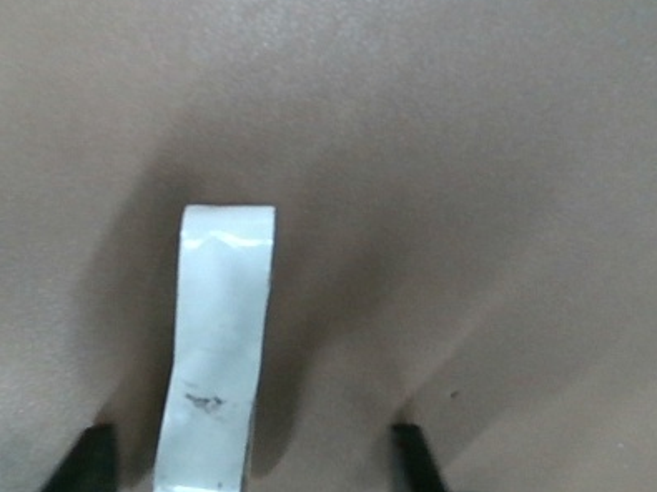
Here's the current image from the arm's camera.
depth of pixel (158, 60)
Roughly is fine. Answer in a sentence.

It's 129 millimeters away.

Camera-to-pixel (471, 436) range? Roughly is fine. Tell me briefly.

Estimated at 153 millimeters.

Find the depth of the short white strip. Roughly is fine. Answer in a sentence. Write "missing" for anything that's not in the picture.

The camera is 131 millimeters from the short white strip.

